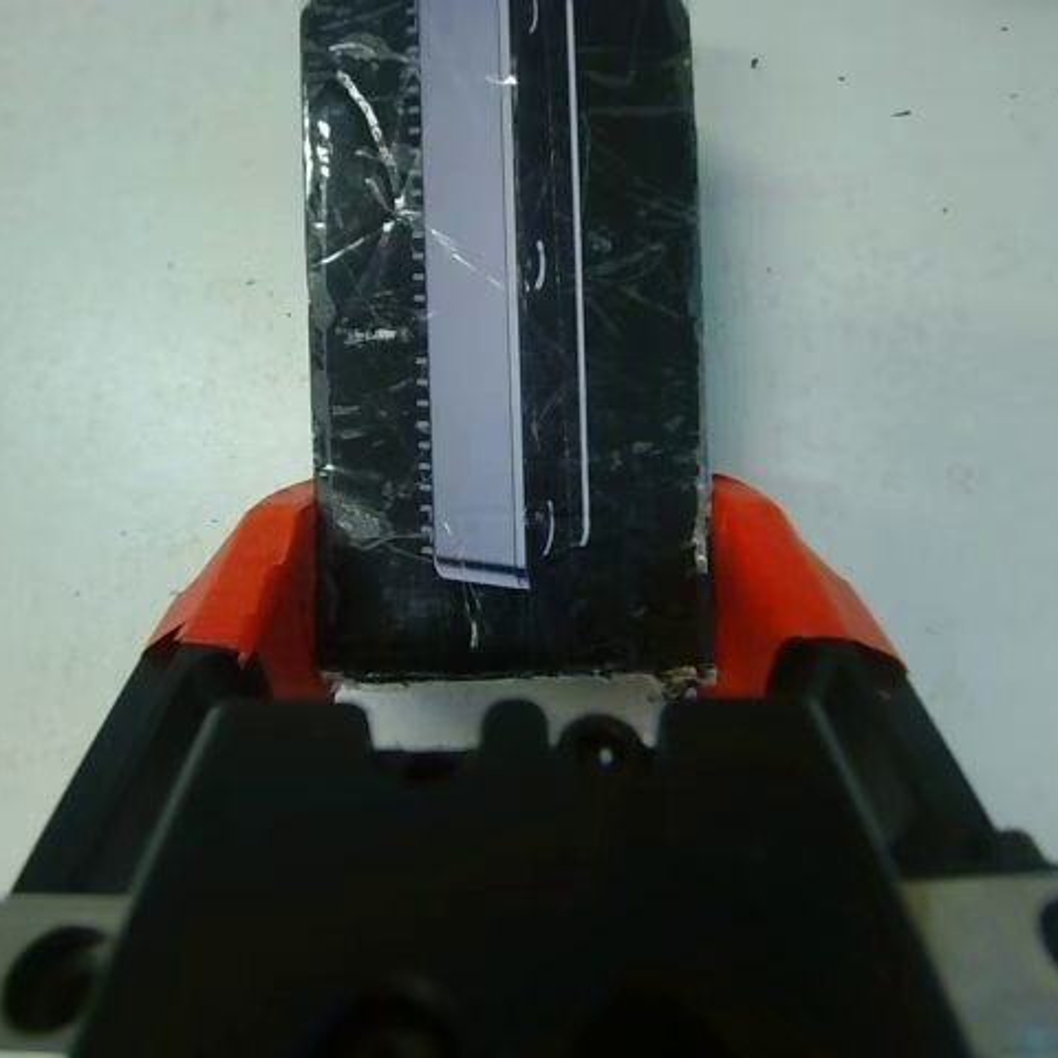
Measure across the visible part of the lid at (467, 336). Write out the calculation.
Physical span ~ 6.0 cm
Endpoints: (312, 342), (698, 328)
Apparent span = sqrt((698 - 312)**2 + (342 - 328)**2) = 386 px
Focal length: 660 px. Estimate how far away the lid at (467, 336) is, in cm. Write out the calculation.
Depth = focal length * physical span / apparent span = 660 * 6.0 / 386 = 10.3 cm
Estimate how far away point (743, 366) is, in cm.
13.3
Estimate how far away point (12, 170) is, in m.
0.151
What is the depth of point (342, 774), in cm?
5.4
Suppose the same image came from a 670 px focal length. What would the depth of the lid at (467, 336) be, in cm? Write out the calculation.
Depth = focal length * physical span / apparent span = 670 * 6.0 / 386 = 10.4 cm
